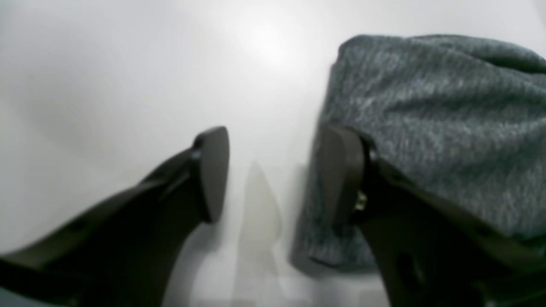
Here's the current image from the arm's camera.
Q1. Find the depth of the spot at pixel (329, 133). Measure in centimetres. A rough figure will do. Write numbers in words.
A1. ten centimetres

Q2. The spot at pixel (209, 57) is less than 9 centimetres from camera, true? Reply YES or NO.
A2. NO

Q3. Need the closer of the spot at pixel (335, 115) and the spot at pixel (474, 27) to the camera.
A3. the spot at pixel (335, 115)

